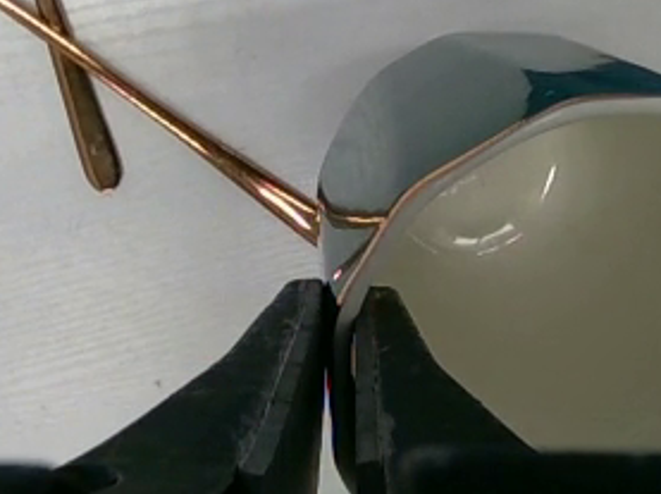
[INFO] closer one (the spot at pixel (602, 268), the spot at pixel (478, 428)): the spot at pixel (478, 428)
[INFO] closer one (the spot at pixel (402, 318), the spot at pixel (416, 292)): the spot at pixel (402, 318)
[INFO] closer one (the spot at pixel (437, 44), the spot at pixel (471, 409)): the spot at pixel (471, 409)
